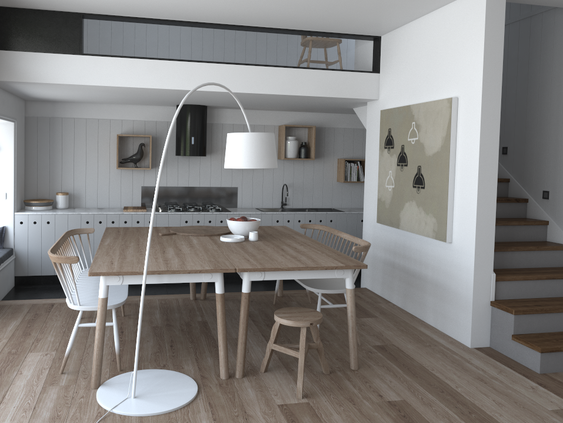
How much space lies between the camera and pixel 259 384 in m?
3.47

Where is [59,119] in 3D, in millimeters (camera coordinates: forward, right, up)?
(6631, -2930, 1201)

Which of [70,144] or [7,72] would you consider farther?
[70,144]

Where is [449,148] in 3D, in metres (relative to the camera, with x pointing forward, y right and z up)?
(4.43, 1.41, 0.53)

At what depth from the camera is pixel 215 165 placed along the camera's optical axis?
7.26m

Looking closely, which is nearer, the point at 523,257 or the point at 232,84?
the point at 523,257

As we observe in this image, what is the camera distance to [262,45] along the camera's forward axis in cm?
544

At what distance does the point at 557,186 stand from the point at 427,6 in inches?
81.6

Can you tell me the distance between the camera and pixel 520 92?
5408 millimetres

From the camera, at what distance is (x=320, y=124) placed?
764 cm

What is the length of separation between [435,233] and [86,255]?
4.16 m

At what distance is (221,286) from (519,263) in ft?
9.11

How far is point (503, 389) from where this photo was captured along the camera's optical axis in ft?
11.7

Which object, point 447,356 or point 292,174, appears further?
point 292,174

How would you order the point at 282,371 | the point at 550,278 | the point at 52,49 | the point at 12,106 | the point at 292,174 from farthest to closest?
the point at 292,174 → the point at 12,106 → the point at 52,49 → the point at 550,278 → the point at 282,371

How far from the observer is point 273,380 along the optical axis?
3.54 m

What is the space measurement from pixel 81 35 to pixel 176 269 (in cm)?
288

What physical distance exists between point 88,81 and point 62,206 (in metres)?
2.25

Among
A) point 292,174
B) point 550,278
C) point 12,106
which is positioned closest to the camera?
point 550,278

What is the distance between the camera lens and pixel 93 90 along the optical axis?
17.6 feet

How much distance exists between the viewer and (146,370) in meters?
3.58

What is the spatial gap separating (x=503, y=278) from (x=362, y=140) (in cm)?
388

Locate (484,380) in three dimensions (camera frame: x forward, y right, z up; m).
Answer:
(3.71, 1.38, -1.14)
